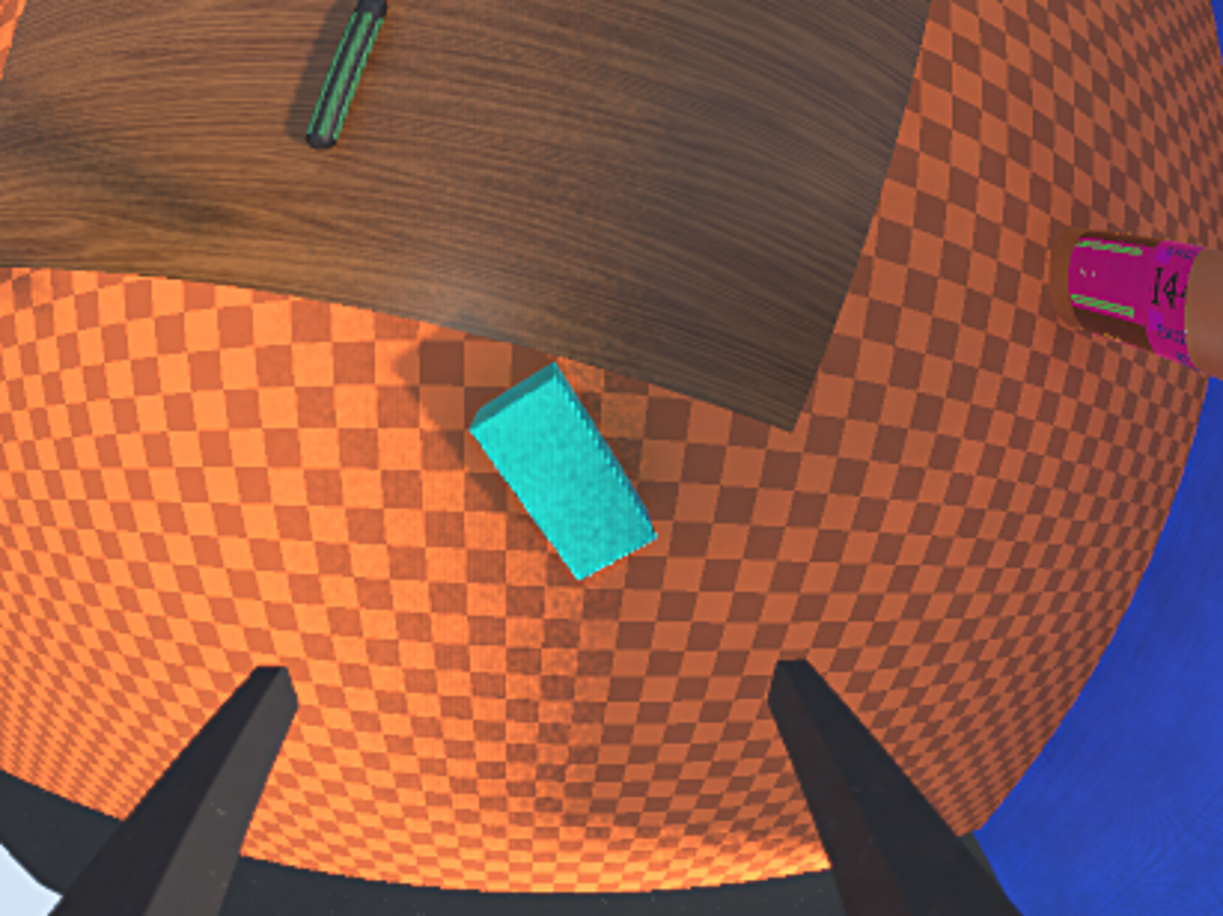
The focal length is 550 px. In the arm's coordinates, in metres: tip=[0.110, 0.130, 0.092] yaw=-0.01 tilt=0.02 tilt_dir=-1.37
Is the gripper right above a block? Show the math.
Block: at (563, 471)
Where the gripper would land: (536, 479)
Offset right in the image ≈ 0.010 m
Offset up in the image ≈ 0.003 m
Image right, in the arm's axes = (cos(yaw), sin(yaw)) = (cos(-0.01), sin(-0.01)) = (1.000, -0.010)
Image up, in the arm's axes = (-sin(yaw), cos(yaw)) = (0.010, 1.000)
Move = offset right × image right + offset up × image up = 0.010 × (1.000, -0.010) + 0.003 × (0.010, 1.000) = (0.010, 0.003) m
New position = tip + move = (0.110, 0.130) + (0.010, 0.003) = (0.120, 0.133) m
Length of the move = √(0.010² + 0.003²) = 0.010 m
Lined up (within 0.02 m)? 0.010 < 0.02, so yes
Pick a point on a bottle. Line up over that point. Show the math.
Bottle: at (1126, 310)
Where the gripper would land: (536, 479)
Offset right in the image ≈ 0.264 m
Offset up in the image ≈ 0.098 m
Image right, in the arm's axes = (cos(yaw), sin(yaw)) = (cos(-0.01), sin(-0.01)) = (1.000, -0.010)
Image up, in the arm's axes = (-sin(yaw), cos(yaw)) = (0.010, 1.000)
Move = offset right × image right + offset up × image up = 0.264 × (1.000, -0.010) + 0.098 × (0.010, 1.000) = (0.265, 0.095) m
New position = tip + move = (0.110, 0.130) + (0.265, 0.095) = (0.375, 0.225) m
Length of the move = √(0.265² + 0.095²) = 0.282 m
Lined up before the move (within 0.02 m)? 0.282 ≥ 0.02, so no
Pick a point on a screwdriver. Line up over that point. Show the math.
Screwdriver: at (352, 55)
Where the gripper would land: (536, 479)
Offset right in the image ≈ -0.066 m
Offset up in the image ≈ 0.168 m
Image right, in the arm's axes = (cos(yaw), sin(yaw)) = (cos(-0.01), sin(-0.01)) = (1.000, -0.010)
Image up, in the arm's axes = (-sin(yaw), cos(yaw)) = (0.010, 1.000)
Move = offset right × image right + offset up × image up = -0.066 × (1.000, -0.010) + 0.168 × (0.010, 1.000) = (-0.064, 0.169) m
New position = tip + move = (0.110, 0.130) + (-0.064, 0.169) = (0.046, 0.299) m
Length of the move = √((-0.064)² + 0.169²) = 0.181 m
Lined up before the move (within 0.02 m)? 0.181 ≥ 0.02, so no
